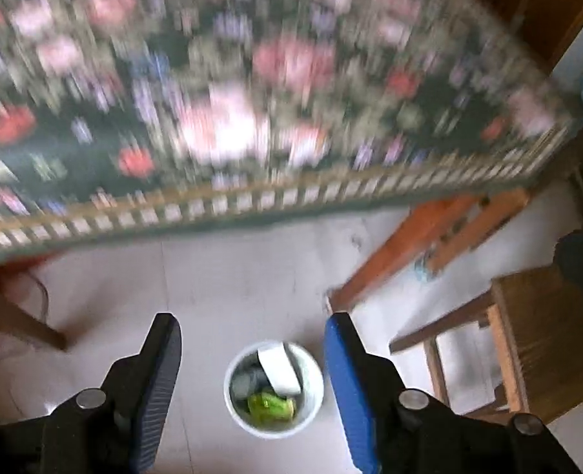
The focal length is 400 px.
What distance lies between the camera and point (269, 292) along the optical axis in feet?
3.09

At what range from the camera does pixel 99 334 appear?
0.81 m

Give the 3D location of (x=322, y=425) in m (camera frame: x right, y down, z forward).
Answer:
(0.077, 0.425, 0.826)

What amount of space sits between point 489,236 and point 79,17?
115.3 centimetres

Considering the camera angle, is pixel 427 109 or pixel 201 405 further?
pixel 201 405

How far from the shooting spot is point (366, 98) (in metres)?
0.24

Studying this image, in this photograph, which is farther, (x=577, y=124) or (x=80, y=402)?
(x=577, y=124)

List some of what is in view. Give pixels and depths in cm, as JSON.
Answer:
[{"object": "floral worktop", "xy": [150, 66], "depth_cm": 22.6}, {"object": "white carton", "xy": [281, 369], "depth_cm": 73.1}, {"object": "crumpled green wrapper", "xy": [268, 405], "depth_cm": 73.4}, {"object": "wooden stool", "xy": [557, 337], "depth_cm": 51.9}]

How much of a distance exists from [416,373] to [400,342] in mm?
123

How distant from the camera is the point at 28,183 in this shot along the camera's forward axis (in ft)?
0.65

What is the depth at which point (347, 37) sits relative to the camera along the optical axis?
0.902 ft

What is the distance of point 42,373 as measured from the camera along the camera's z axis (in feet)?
2.41

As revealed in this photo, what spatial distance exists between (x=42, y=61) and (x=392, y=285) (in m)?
0.93

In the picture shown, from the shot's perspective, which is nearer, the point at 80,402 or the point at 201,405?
the point at 80,402

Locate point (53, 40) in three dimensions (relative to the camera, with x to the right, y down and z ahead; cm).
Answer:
(-17.1, -14.4, 22.5)

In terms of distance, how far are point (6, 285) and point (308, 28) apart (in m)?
0.93

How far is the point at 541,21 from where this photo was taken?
50.28 inches

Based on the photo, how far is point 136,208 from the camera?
0.841 ft
